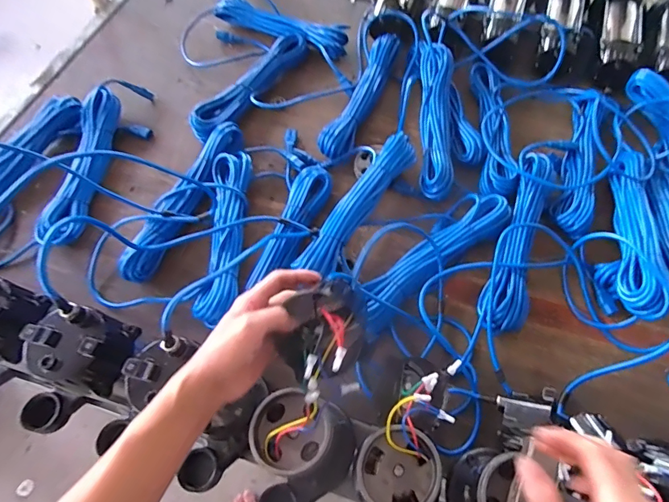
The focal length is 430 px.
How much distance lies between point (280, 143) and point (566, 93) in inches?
24.94

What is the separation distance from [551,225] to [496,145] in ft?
0.65

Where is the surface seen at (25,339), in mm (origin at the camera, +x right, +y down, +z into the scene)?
(-333, 97, 505)

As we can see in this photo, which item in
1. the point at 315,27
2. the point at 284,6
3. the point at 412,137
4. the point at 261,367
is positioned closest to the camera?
the point at 261,367

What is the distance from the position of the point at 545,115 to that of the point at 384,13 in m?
0.44

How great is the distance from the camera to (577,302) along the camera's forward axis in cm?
70.8

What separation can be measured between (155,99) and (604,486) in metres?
1.06

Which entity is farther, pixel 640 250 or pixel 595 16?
pixel 595 16

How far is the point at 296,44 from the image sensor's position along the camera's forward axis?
40.10 inches

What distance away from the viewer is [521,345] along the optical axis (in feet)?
2.34

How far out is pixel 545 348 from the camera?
69.9 cm

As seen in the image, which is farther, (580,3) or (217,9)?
(217,9)

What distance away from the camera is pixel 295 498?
0.58 m

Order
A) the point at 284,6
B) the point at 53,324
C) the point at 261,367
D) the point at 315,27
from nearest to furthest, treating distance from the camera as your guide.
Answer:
1. the point at 261,367
2. the point at 53,324
3. the point at 315,27
4. the point at 284,6

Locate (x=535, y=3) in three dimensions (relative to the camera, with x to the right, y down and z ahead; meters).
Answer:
(0.501, -0.617, 1.028)

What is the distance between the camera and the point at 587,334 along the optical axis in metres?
0.69

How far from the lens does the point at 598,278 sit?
699mm

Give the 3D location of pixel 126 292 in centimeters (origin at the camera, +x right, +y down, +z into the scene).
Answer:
(-37.1, 7.6, 81.7)

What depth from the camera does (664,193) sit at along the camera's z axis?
0.73 meters

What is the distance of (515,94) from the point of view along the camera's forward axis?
90.4cm

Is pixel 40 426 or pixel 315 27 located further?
pixel 315 27

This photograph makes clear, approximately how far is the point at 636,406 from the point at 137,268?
844 millimetres

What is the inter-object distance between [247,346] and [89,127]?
29.62 inches
